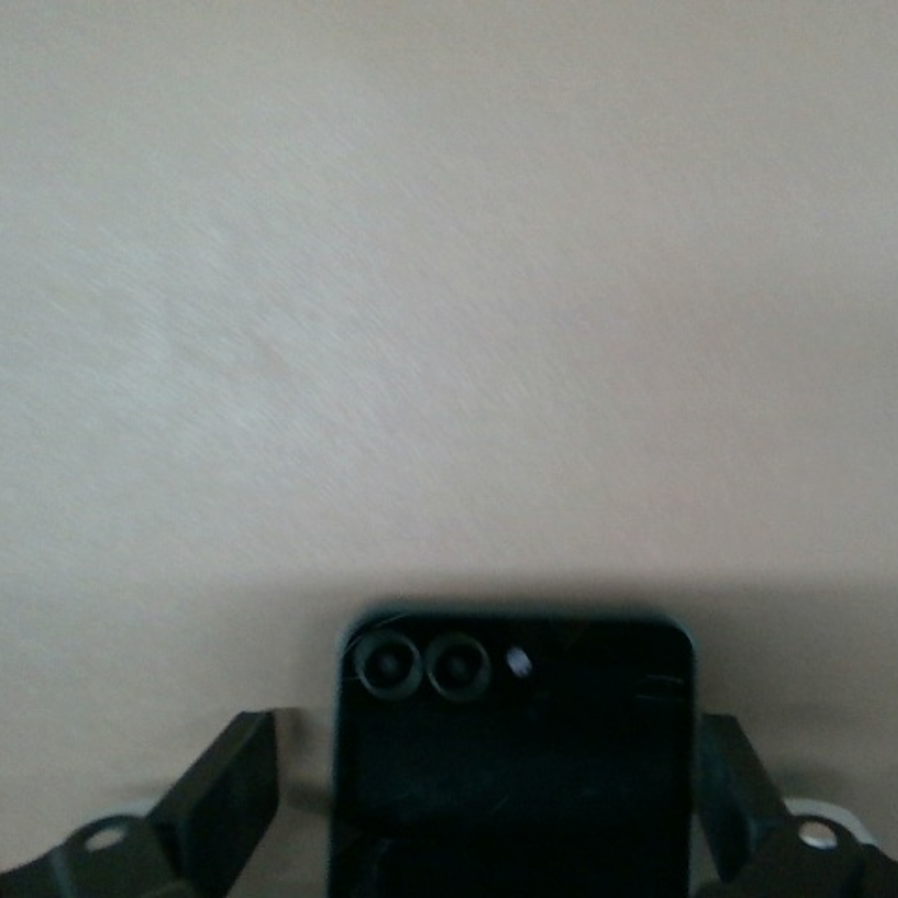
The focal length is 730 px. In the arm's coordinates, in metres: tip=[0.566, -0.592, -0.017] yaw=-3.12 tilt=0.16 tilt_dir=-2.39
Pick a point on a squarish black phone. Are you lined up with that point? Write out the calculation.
Squarish black phone: at (513, 751)
Where the gripper would land: (487, 731)
Error right in the image ≈ 0.004 m
Error up in the image ≈ 0.002 m
Image right, in the arm's axes = (cos(yaw), sin(yaw)) = (cos(-3.12), sin(-3.12)) = (-1.000, -0.022)
Image up, in the arm's axes = (-sin(yaw), cos(yaw)) = (0.022, -1.000)
Move = error right · image right + error up · image up = 0.004 · (-1.000, -0.022) + 0.002 · (0.022, -1.000) = (-0.004, -0.002) m
Target = tip + move = (0.566, -0.592) + (-0.004, -0.002) = (0.562, -0.594) m
Distance to move = √((-0.004)² + (-0.002)²) = 0.004 m
Lined up (within 0.02 m)? 0.004 < 0.02, so yes
